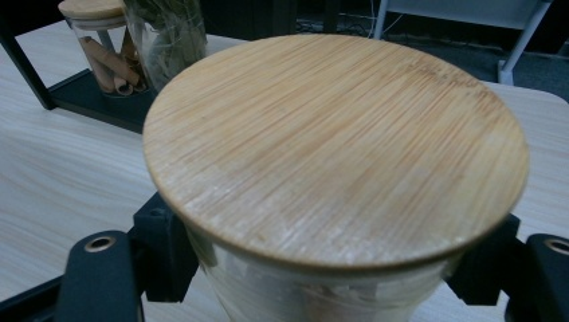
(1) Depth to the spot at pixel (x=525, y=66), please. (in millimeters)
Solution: Approx. 1723 millimeters
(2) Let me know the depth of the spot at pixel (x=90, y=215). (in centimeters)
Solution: Approx. 22.6 centimeters
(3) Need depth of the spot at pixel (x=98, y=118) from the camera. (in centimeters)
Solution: Approx. 31.0 centimeters
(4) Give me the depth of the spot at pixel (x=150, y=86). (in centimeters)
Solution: Approx. 28.2 centimeters
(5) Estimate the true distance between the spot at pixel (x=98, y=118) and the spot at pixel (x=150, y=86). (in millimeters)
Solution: Approx. 80 millimeters
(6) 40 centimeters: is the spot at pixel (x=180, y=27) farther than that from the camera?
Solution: No
